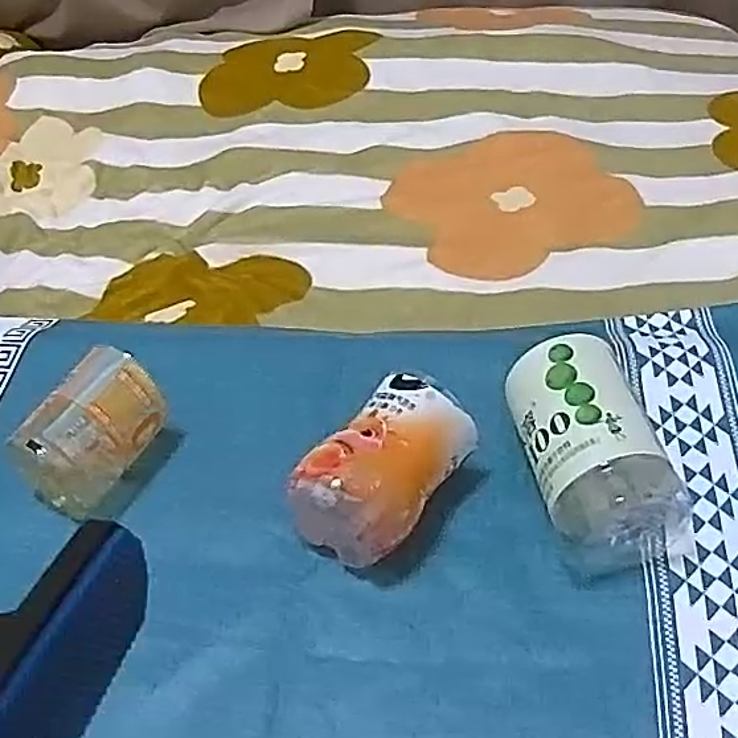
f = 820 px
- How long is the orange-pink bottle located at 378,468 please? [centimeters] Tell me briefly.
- Best guess, 10cm.
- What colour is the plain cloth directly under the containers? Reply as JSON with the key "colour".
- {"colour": "blue"}
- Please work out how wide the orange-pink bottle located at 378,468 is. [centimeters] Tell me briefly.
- I'd say 5cm.
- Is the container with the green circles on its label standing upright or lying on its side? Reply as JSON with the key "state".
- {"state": "lying on its side"}
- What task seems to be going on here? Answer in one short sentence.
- A gripper seems to be getting ready to pick up one of the plastic containers.
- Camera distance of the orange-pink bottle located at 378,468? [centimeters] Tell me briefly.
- I'd estimate 36cm.
